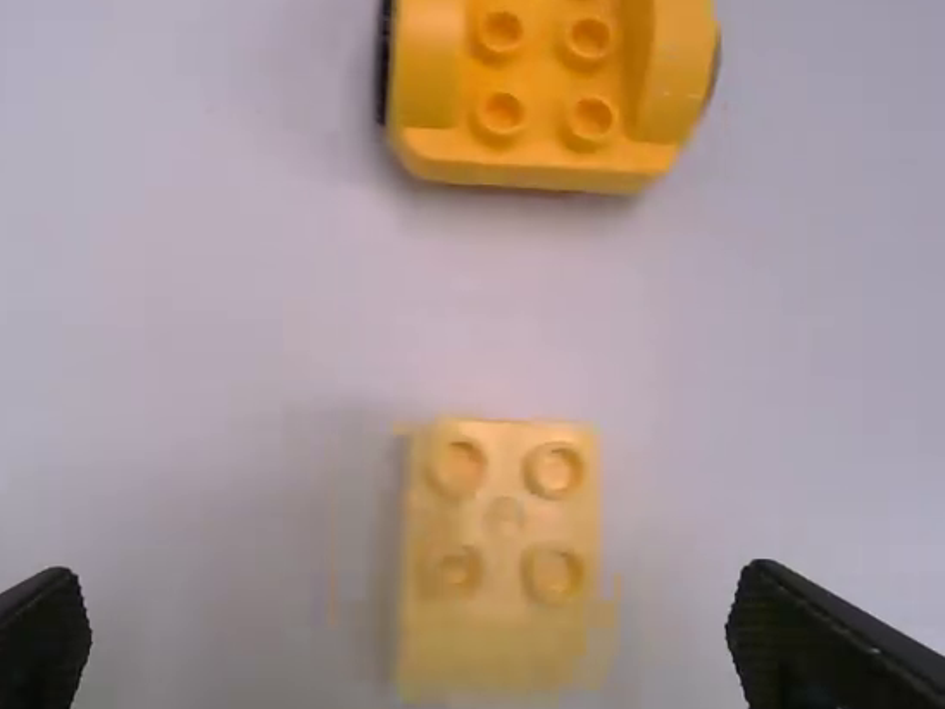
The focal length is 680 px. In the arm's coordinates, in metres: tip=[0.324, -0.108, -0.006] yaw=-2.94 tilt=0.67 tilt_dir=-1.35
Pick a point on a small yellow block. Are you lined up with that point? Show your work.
Small yellow block: at (506, 559)
Where the gripper would land if it went straight down: (412, 593)
Offset right in the image ≈ 0.015 m
Offset up in the image ≈ 0.005 m
Image right, in the arm's axes = (cos(yaw), sin(yaw)) = (cos(-2.94), sin(-2.94)) = (-0.980, -0.200)
Image up, in the arm's axes = (-sin(yaw), cos(yaw)) = (0.200, -0.980)
Move = offset right × image right + offset up × image up = 0.015 × (-0.980, -0.200) + 0.005 × (0.200, -0.980) = (-0.014, -0.008) m
Target = tip + move = (0.324, -0.108) + (-0.014, -0.008) = (0.310, -0.116) m
Distance to move = √((-0.014)² + (-0.008)²) = 0.016 m
Lined up (within 0.02 m)? 0.016 < 0.02, so yes
